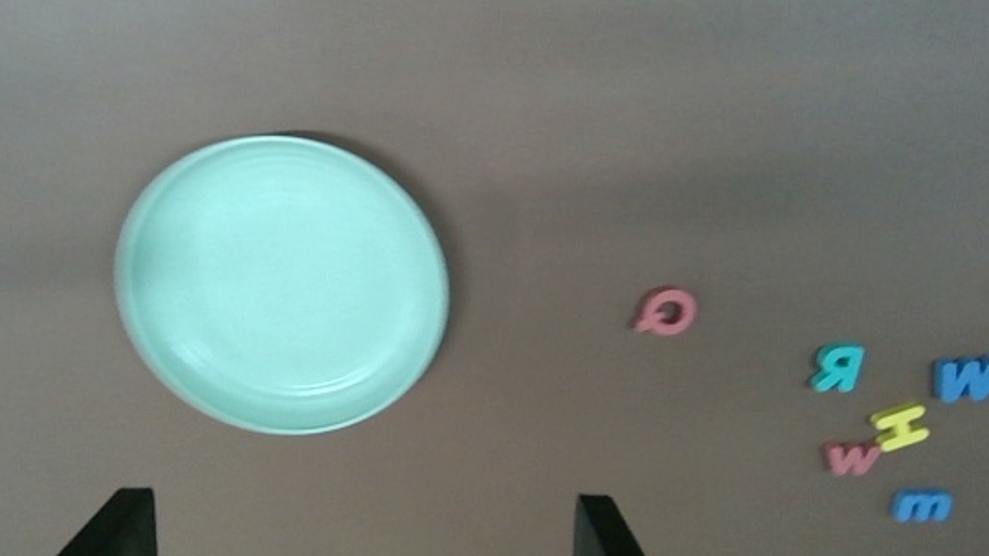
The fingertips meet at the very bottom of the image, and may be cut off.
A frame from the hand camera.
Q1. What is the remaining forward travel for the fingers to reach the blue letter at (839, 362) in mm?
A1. 317 mm

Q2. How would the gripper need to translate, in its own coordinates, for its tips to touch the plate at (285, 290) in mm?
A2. 71 mm left, then 17 mm up, then 298 mm forward

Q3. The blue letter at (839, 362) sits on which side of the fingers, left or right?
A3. Right

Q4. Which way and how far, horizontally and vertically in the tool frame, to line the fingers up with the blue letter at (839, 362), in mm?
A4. 303 mm right, then 35 mm down

